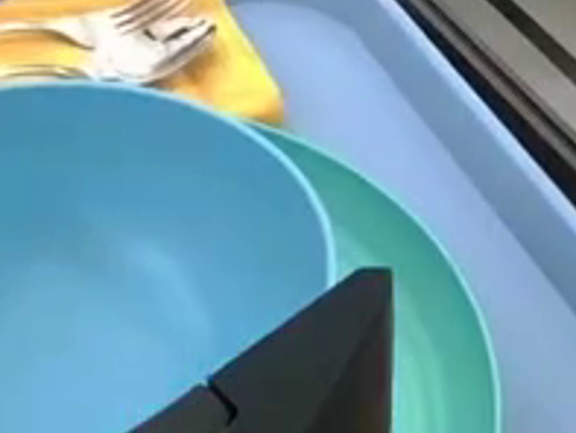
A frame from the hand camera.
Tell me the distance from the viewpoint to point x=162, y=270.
Roughly 330 mm.

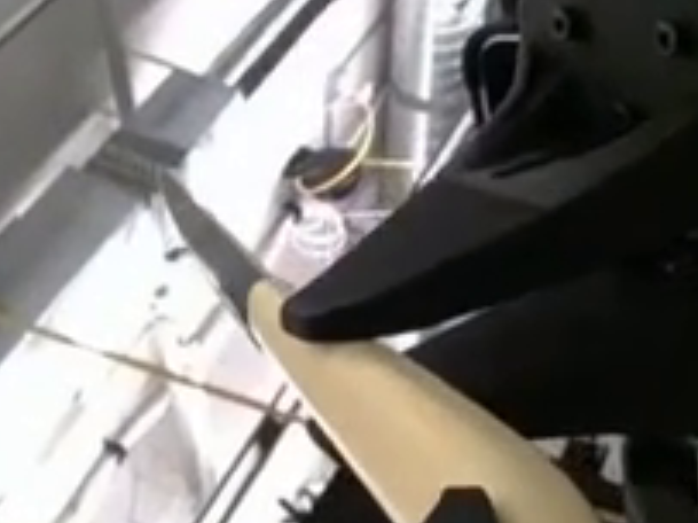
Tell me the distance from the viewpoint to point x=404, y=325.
Roughly 148 mm.

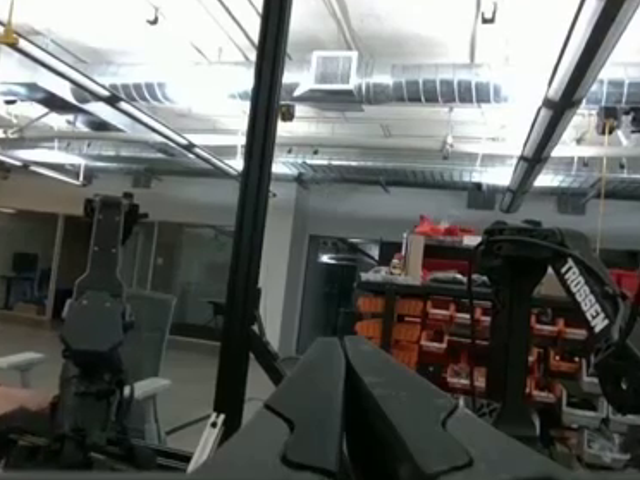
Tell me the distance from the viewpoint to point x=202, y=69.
Roughly 4261 mm.

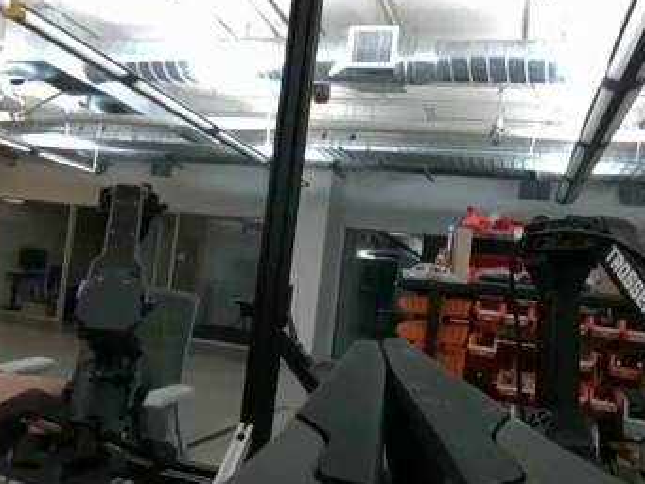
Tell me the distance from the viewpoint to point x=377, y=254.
Roughly 5717 mm.

